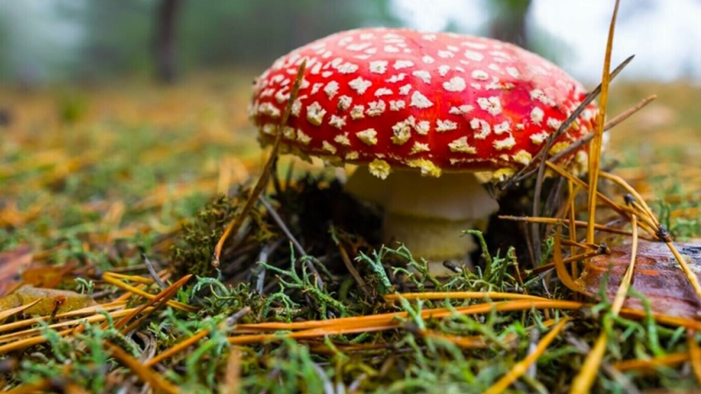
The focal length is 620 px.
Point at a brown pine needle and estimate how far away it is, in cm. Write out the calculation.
Pixel: (402, 315)
Edges: (236, 329), (583, 303)
Size in pixels = √((583 − 236)² + (329 − 303)²) = 348 px
Physical size ≈ 6.9 cm
Distance = focal length × physical size / size in pixels = 620 × 6.9 / 348 = 12.3 cm
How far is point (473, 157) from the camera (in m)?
0.13
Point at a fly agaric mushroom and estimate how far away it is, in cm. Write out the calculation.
Pixel: (419, 122)
Edges: (253, 104), (589, 131)
Size in pixels = √((589 − 253)² + (131 − 104)²) = 337 px
Physical size ≈ 7.6 cm
Distance = focal length × physical size / size in pixels = 620 × 7.6 / 337 = 14.0 cm
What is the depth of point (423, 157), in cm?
13.2
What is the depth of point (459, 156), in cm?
13.3
